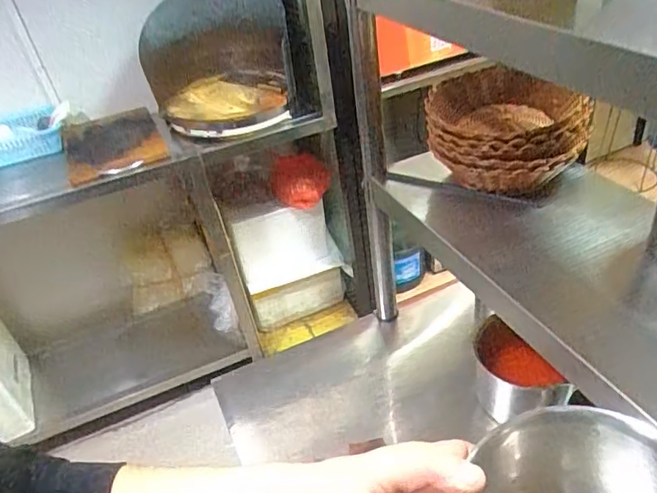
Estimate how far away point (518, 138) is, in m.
0.695
